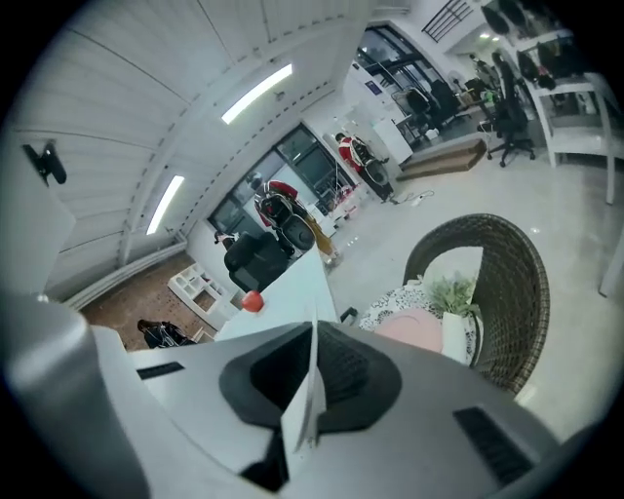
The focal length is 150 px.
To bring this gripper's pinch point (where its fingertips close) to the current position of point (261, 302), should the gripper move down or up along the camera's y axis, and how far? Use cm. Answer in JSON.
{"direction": "down", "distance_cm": 13.9}

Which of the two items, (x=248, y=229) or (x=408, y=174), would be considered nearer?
(x=408, y=174)

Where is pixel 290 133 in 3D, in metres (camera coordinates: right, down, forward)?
(-0.658, -3.053, 3.197)

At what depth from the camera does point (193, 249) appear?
136.83 inches

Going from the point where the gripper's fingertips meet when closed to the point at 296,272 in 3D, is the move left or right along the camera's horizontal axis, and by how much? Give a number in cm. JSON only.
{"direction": "left", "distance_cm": 5.7}

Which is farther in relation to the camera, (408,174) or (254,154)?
(254,154)

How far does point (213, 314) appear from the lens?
2.617m

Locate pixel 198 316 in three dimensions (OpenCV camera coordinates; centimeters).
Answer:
(-260.6, 146.7, 261.0)

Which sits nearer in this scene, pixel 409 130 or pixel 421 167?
pixel 421 167

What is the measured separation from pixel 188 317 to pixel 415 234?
4196 mm

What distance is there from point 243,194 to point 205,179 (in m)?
1.063

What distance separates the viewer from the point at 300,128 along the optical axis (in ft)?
10.429

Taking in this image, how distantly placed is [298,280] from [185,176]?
127.33 inches

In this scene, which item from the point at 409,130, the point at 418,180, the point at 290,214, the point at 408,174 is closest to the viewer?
the point at 290,214

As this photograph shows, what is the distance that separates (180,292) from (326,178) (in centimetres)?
437.8

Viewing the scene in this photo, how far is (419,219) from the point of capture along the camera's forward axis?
4.833 feet

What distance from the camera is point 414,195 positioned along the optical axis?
6.301 ft

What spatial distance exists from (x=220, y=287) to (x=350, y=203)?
3889 millimetres

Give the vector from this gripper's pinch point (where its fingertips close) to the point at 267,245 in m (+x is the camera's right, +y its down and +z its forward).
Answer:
(-0.354, -0.094, 0.974)

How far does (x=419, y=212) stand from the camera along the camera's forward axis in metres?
1.555

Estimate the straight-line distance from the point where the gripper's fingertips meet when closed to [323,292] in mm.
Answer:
189

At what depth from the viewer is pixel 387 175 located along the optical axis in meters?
2.190

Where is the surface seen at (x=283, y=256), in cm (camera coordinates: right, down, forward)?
(-24.2, 4.8, 109.2)

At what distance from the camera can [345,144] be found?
2.135 metres

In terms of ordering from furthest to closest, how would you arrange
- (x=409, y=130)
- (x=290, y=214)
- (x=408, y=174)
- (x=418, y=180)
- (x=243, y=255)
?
(x=409, y=130) → (x=408, y=174) → (x=418, y=180) → (x=290, y=214) → (x=243, y=255)

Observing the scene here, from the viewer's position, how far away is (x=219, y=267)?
3644 millimetres

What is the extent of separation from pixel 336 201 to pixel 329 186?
19.67 inches
